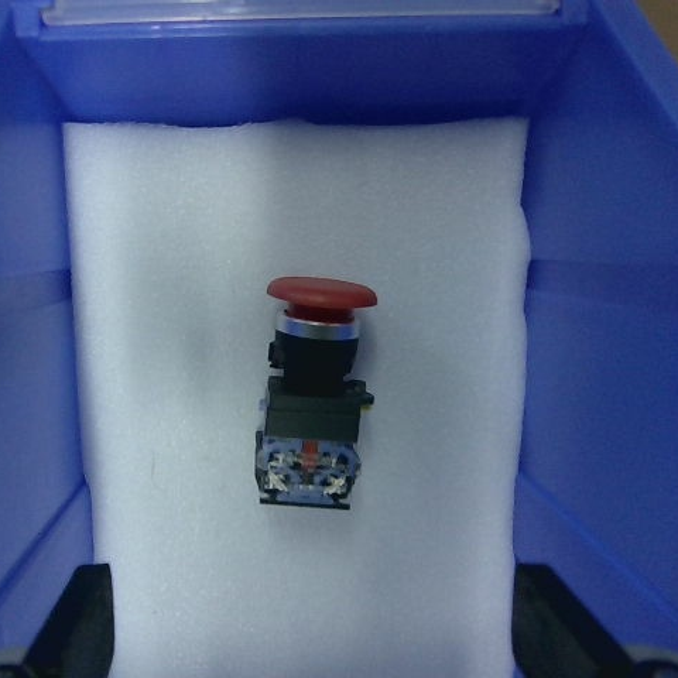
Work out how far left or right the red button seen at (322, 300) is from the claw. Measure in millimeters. right by 5 millimeters
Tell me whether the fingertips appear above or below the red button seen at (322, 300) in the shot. below
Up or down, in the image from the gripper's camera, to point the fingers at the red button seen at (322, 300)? up
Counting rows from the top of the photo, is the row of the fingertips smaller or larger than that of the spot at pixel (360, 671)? smaller
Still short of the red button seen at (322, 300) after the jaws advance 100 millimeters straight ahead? no
